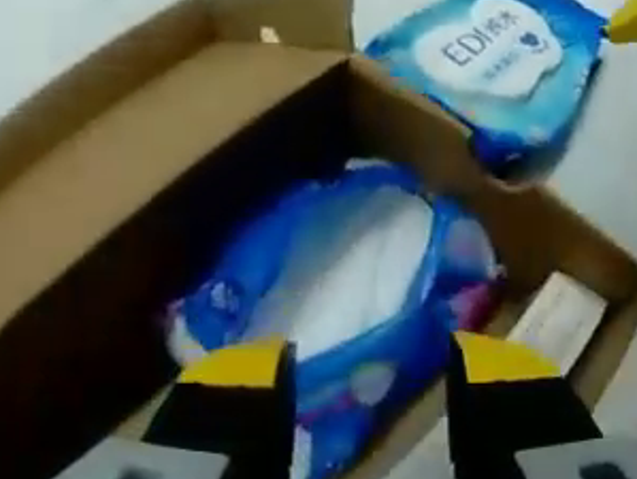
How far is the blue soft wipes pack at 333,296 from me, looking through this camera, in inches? 7.0 inches, roughly.
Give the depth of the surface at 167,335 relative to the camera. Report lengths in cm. The depth is 18.1 centimeters.
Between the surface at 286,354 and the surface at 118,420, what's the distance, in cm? Just about 14.7 centimeters.
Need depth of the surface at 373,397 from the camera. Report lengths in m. Roughly 0.162 meters from the viewpoint.
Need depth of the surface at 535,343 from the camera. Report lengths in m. Roughly 0.145 meters from the viewpoint.
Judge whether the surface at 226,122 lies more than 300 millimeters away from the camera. nope
